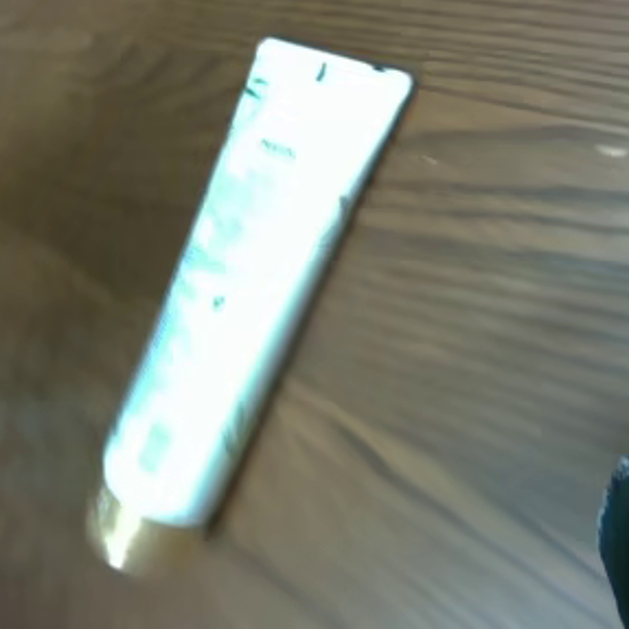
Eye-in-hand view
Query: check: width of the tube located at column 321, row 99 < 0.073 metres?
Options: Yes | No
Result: Yes
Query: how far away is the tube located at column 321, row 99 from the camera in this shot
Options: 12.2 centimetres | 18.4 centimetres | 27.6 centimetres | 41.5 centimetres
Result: 27.6 centimetres
